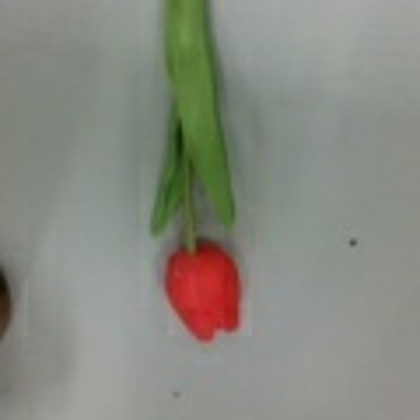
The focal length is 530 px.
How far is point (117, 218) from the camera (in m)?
0.245
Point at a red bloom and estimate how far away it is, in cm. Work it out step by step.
Location: (204, 292)
Opposite edges: (174, 302), (240, 280)
Apparent span = √((240 − 174)² + (302 − 280)²) = 70 px
Real span ≈ 3.1 cm
Depth = focal length × real span / apparent span = 530 × 3.1 / 70 = 23.5 cm
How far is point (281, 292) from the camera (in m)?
0.257
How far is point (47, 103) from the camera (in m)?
0.227
